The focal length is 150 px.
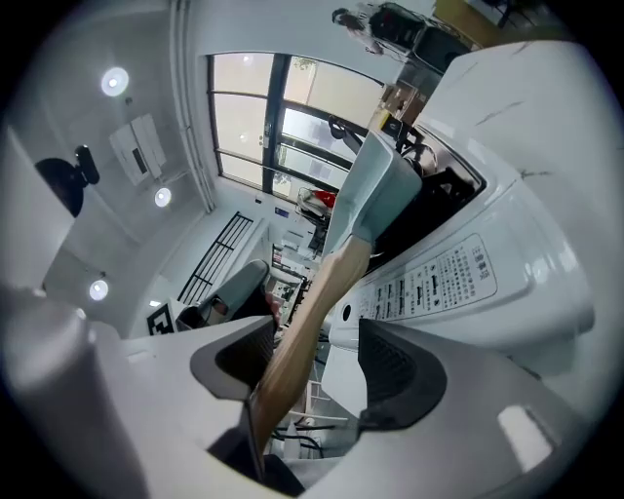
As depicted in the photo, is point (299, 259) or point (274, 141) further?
point (299, 259)

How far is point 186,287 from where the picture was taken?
3.40 m

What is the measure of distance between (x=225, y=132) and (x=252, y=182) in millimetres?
1625

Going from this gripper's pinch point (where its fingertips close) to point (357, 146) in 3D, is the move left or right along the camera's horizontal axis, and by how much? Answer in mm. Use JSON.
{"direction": "right", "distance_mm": 349}

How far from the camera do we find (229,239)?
437.7 cm

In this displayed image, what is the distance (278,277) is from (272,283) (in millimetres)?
400

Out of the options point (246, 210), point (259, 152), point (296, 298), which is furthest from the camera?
point (246, 210)

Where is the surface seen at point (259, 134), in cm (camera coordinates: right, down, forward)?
(-121.6, -253.5, 275.2)

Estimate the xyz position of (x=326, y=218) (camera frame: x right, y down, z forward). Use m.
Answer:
(0.321, -0.714, 3.697)

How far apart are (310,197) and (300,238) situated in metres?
1.88

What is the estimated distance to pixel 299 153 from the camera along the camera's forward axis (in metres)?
2.94

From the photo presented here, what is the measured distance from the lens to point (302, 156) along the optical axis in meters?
2.98

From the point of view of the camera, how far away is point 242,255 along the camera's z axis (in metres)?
4.22

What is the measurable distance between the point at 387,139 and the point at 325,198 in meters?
1.68

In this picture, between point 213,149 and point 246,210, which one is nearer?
point 213,149

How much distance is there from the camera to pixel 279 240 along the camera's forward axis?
5.61 m

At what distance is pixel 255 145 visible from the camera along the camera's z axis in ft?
9.89

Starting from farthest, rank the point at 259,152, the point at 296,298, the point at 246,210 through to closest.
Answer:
the point at 246,210 > the point at 259,152 > the point at 296,298

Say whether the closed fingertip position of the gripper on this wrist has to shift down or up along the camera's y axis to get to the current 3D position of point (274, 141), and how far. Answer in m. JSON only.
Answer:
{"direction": "up", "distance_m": 2.375}

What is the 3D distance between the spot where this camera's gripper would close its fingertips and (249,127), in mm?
4010

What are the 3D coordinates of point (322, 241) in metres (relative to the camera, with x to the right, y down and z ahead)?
(0.262, -0.167, 4.401)

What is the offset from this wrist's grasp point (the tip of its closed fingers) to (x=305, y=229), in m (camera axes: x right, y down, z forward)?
(-0.240, -0.593, 4.456)

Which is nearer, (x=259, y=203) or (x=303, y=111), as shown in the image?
(x=303, y=111)

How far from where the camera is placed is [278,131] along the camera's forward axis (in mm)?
2585

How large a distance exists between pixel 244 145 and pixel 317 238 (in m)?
3.20

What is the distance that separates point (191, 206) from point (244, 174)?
2.45m

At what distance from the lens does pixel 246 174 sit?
3.92 m
